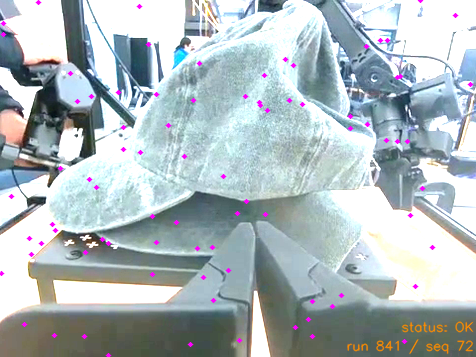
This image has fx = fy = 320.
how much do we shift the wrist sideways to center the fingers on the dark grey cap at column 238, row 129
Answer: Something like 0.4 centimeters left.
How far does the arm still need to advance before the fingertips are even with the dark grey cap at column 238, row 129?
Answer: 6.2 centimeters ahead.
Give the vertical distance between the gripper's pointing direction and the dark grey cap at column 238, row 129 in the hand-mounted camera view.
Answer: 2.3 centimeters up in the wrist view.
